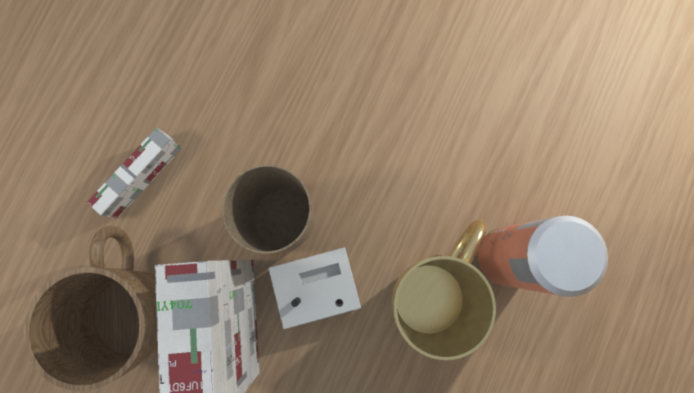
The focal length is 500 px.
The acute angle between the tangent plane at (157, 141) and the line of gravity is 90°.
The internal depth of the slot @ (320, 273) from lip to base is 0.008 meters.
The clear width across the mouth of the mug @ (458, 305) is 0.072 meters.
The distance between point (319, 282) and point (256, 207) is 0.093 meters.
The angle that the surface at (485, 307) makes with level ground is 88°.
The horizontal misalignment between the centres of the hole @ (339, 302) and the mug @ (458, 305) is 0.080 meters.
